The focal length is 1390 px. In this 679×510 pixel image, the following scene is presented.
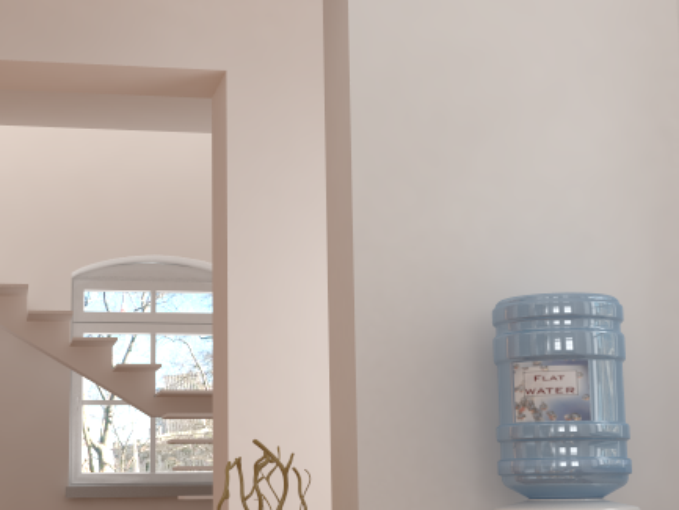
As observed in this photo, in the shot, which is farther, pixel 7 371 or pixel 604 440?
pixel 7 371

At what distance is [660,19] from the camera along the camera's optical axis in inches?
182

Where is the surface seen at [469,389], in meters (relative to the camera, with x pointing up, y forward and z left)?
(-0.41, 4.26, -0.39)

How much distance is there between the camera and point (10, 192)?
10.4 meters

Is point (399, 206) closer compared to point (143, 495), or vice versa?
point (399, 206)

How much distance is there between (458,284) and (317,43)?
2918mm

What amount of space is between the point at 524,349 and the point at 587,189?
0.76 meters

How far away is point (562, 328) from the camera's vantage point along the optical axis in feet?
12.8

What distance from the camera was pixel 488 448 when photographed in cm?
424

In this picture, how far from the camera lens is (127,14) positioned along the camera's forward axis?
674 cm

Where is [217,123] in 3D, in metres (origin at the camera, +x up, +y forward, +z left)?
(0.67, 7.08, 0.63)

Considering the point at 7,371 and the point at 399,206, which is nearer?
the point at 399,206

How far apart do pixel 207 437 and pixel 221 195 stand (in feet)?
19.7

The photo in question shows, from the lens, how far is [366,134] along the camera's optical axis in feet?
14.2

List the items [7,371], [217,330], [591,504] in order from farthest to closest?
1. [7,371]
2. [217,330]
3. [591,504]

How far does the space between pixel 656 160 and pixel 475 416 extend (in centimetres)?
104

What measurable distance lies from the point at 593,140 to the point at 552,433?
3.59 ft

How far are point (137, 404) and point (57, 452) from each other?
35.8 inches

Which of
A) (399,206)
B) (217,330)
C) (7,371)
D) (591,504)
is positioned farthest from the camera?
(7,371)

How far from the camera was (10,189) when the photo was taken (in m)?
10.4

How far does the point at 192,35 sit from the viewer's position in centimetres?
680

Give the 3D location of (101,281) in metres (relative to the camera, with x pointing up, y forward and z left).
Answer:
(-0.21, 10.77, 1.86)

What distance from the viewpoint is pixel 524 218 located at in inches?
173
